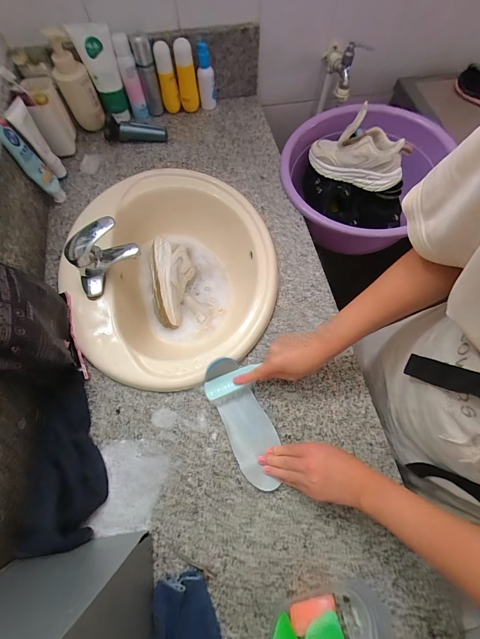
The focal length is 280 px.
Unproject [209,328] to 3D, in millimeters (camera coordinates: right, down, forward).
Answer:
(-73, 22, 653)

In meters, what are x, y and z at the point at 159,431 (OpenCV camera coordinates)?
(-0.140, 0.196, 0.483)

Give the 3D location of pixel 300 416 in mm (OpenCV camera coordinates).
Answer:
(108, 173, 497)

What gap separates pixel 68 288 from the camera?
566 mm

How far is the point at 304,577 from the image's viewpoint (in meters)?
0.413

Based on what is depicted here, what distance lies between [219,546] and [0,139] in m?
0.824

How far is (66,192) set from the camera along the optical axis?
69.2 centimetres

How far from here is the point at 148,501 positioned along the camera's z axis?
0.445 m

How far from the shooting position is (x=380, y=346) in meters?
0.561

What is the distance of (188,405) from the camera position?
1.644ft

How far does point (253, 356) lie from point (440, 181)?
1.233 ft

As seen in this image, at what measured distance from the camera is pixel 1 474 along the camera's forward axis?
395mm

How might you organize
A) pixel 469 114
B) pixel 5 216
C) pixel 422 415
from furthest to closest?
1. pixel 469 114
2. pixel 5 216
3. pixel 422 415

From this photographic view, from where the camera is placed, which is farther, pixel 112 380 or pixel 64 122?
pixel 64 122

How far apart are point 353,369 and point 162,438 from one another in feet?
1.212

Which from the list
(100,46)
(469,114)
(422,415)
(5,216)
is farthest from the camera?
(469,114)

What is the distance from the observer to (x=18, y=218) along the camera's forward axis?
0.551 metres

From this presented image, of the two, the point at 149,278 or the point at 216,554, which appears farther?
the point at 149,278

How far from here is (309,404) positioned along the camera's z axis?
50.4 cm

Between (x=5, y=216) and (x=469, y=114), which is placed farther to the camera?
(x=469, y=114)

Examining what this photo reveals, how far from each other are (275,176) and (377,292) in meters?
0.462

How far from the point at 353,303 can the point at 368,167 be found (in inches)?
17.57

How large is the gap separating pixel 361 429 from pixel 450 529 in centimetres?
19.5
